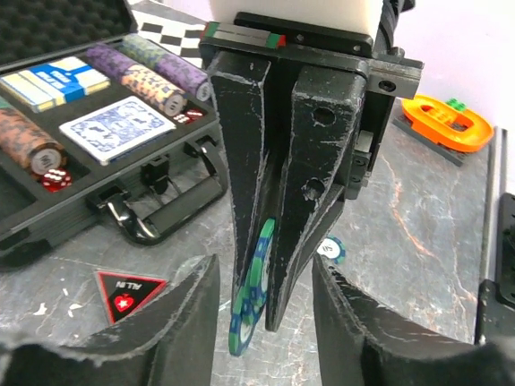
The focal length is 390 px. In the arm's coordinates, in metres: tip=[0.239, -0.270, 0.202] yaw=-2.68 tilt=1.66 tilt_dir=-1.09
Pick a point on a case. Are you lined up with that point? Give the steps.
Case: at (21, 246)
Spot straight below the gripper: (259, 297)
Error right in the picture ≈ -0.179 m
Error up in the picture ≈ 0.110 m
Picture right, in the arm's axes = (cos(yaw), sin(yaw)) = (cos(-2.68), sin(-2.68)) = (-0.895, -0.445)
Picture up, in the arm's axes = (-sin(yaw), cos(yaw)) = (0.445, -0.895)
Move = error right × picture right + error up × picture up = -0.179 × (-0.895, -0.445) + 0.110 × (0.445, -0.895) = (0.209, -0.019) m
Goal = tip + move = (0.239, -0.270) + (0.209, -0.019) = (0.448, -0.289) m
Distance to move = √(0.209² + (-0.019)²) = 0.210 m
Lined up (within 0.02 m)? 0.210 ≥ 0.02, so no
